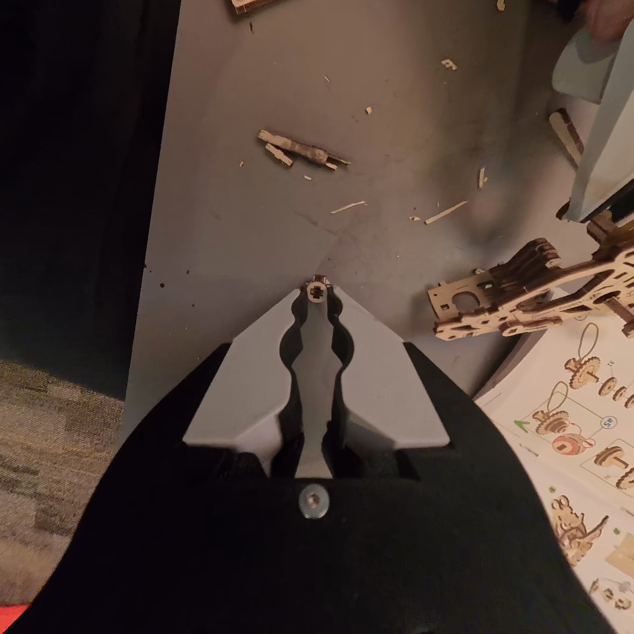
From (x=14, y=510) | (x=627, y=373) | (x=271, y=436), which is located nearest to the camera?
(x=271, y=436)

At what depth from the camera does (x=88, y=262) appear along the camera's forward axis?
0.175 m

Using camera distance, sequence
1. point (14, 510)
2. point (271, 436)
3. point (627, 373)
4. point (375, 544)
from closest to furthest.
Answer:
point (375, 544) < point (271, 436) < point (627, 373) < point (14, 510)

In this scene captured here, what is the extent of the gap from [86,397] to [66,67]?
1.065 m

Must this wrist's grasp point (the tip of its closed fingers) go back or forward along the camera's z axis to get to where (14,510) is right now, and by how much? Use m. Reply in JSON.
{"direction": "forward", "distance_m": 0.796}

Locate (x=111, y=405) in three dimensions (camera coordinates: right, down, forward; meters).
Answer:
(-0.695, 0.297, 0.898)

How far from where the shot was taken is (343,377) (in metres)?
0.081

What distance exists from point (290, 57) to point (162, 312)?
0.172 meters

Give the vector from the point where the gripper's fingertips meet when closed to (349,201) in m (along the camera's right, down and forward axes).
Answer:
(0.019, -0.055, 0.008)

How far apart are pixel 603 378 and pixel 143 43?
0.324 metres

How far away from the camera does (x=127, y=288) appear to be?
0.584 feet

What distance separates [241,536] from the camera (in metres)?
0.045

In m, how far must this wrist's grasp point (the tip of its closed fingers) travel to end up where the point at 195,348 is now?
0.088

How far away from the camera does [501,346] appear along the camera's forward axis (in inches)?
6.29

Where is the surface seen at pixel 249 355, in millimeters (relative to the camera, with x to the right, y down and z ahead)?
(-22, 13, 88)

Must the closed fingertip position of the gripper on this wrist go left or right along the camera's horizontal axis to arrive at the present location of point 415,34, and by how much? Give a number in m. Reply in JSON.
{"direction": "right", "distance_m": 0.056}

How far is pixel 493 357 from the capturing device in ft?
0.527

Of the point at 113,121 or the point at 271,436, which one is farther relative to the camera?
the point at 113,121

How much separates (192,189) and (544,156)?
8.20 inches

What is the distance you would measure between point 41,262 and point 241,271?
136 millimetres

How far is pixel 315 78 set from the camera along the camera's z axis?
0.514 feet

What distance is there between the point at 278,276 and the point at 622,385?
19.7 centimetres

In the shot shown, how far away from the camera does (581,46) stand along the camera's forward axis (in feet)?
0.363

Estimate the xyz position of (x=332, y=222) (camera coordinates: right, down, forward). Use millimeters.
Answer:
(9, -58, 162)

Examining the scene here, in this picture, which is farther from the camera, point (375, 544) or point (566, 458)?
point (566, 458)

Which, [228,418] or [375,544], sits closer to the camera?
[375,544]

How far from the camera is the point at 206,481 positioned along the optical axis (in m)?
0.056
